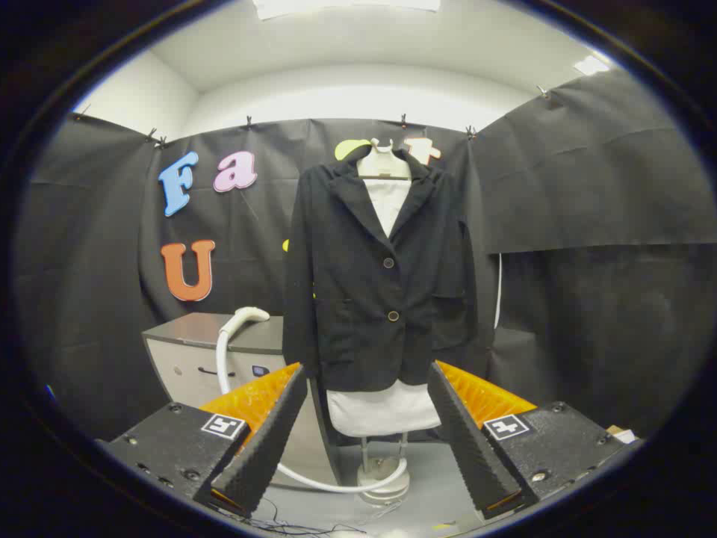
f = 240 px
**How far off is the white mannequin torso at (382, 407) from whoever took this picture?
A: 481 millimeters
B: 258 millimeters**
A

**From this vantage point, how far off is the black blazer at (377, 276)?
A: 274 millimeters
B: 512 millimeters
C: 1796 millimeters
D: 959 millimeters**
B

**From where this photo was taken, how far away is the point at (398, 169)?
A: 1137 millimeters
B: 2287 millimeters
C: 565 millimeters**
C

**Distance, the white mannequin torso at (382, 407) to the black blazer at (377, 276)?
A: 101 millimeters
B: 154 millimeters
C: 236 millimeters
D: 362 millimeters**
D

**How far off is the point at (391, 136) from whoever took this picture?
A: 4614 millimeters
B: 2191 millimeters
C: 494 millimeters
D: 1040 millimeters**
D

